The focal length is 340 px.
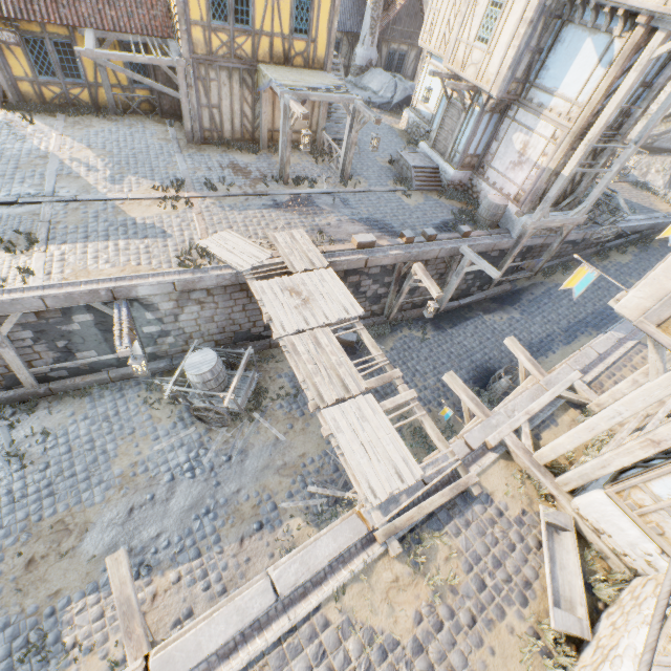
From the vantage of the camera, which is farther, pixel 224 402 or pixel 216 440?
pixel 216 440

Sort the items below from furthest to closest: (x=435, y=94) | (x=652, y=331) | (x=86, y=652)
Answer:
(x=435, y=94) > (x=86, y=652) > (x=652, y=331)

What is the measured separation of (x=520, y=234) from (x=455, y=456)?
1087 cm

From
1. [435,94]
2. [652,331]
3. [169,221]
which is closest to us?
[652,331]

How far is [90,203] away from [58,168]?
2561 mm

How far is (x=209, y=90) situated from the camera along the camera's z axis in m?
13.3

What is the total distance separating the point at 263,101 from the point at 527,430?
15.3 meters

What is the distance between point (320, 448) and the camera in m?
10.2

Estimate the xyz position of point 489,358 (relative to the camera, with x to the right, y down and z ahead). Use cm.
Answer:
(635, 93, 1388)

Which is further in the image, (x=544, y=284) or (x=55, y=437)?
(x=544, y=284)

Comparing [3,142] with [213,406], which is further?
[3,142]

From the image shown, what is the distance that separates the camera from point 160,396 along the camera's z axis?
10297 millimetres

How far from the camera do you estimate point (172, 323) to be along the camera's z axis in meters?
10.1

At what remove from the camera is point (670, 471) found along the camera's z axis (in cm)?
521

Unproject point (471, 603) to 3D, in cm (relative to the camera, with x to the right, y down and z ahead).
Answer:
(224, 441, 553)

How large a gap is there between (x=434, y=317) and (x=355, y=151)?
30.7ft

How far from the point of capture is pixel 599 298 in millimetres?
16234

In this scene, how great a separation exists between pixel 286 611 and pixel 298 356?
4570 millimetres

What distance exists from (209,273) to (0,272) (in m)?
4.81

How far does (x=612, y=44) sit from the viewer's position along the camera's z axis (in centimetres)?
1017

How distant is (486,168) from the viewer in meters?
14.8

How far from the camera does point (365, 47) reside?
75.5 feet

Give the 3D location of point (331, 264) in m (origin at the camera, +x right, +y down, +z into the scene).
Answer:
(-0.12, -2.29, 10.85)
